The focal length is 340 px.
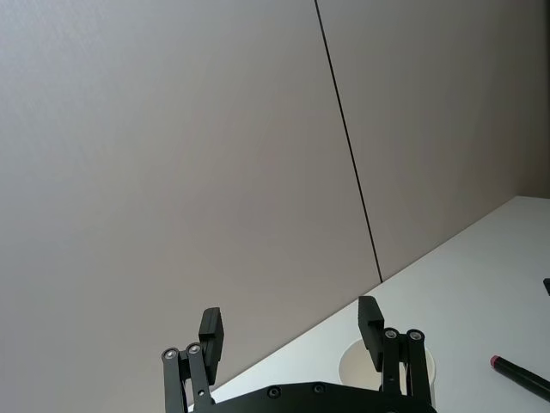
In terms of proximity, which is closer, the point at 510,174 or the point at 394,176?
the point at 394,176

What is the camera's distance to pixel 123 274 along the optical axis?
45.2 cm

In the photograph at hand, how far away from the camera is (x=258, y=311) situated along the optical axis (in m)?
0.557

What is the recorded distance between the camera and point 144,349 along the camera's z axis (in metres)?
0.483

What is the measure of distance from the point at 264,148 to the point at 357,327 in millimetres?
320

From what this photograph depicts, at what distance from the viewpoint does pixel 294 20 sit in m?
0.502

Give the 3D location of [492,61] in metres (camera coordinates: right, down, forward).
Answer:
(0.458, -0.307, 0.702)

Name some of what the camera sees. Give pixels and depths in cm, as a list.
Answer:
- cup (359,368): 34.4 cm

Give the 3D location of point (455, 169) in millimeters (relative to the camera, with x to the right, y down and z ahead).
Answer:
(381, -80, 709)

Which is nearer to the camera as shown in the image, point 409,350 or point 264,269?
point 409,350

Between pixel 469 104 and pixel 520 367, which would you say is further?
pixel 469 104

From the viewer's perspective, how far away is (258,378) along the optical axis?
0.501 meters

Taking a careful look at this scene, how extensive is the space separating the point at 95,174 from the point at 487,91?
0.763m

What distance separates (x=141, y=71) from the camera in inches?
16.57

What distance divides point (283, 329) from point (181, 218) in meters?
0.266

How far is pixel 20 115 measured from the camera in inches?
14.69

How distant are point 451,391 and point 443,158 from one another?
454mm

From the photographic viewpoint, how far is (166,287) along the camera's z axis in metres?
0.483
